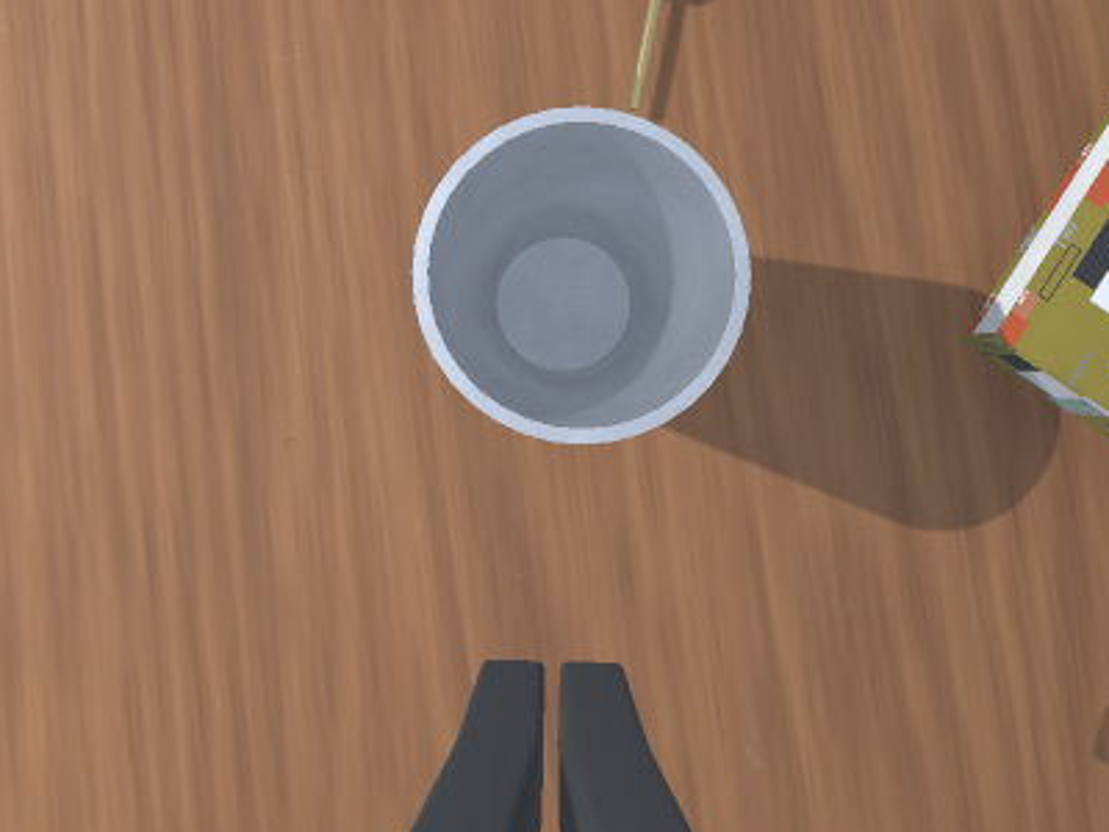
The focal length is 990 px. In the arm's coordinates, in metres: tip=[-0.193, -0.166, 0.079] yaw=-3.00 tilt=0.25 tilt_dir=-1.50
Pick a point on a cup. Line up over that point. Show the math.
Cup: at (580, 275)
Where the gripper would land: (539, 517)
Error right in the image ≈ 0.012 m
Error up in the image ≈ 0.074 m
Image right, in the arm's axes = (cos(yaw), sin(yaw)) = (cos(-3.00), sin(-3.00)) = (-0.990, -0.141)
Image up, in the arm's axes = (-sin(yaw), cos(yaw)) = (0.141, -0.990)
Move = error right × image right + error up × image up = 0.012 × (-0.990, -0.141) + 0.074 × (0.141, -0.990) = (-0.001, -0.075) m
Goal = tip + move = (-0.193, -0.166) + (-0.001, -0.075) = (-0.194, -0.241) m
Distance to move = √((-0.001)² + (-0.075)²) = 0.075 m
Lined up to begin with (within 0.02 m)? 0.075 ≥ 0.02, so no
